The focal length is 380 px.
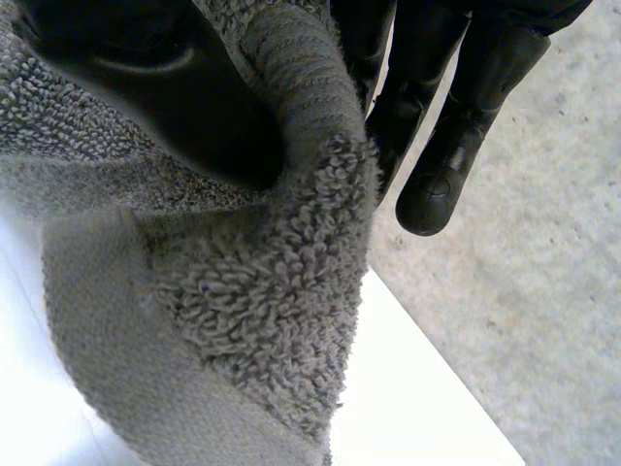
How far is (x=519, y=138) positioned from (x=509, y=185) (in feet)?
0.24

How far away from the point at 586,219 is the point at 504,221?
107mm

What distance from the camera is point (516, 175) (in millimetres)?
587

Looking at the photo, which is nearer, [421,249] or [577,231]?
[577,231]

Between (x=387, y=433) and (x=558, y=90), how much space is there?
52.8cm

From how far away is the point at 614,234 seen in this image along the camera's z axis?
0.53 m

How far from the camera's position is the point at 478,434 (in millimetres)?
587

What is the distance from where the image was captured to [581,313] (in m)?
0.56

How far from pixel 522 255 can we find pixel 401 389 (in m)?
0.28

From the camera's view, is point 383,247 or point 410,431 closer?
point 410,431

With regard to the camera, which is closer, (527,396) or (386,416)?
(386,416)

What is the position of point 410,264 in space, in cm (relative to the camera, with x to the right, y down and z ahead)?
(18.7, 6.3, 69.1)

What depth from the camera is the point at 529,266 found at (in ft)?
1.94

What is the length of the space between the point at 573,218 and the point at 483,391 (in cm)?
32.0

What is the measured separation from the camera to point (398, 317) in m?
0.67

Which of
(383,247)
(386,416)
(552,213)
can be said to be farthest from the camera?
(383,247)

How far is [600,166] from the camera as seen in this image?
53.3 centimetres

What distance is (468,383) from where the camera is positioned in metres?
0.66

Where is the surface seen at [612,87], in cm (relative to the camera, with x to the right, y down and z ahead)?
(41.7, -19.4, 51.7)

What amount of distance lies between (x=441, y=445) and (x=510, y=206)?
364 millimetres

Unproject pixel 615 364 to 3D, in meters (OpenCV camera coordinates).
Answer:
(0.447, 0.195, 0.548)

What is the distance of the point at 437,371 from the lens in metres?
0.63

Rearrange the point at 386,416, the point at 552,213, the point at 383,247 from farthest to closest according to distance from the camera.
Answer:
1. the point at 383,247
2. the point at 552,213
3. the point at 386,416
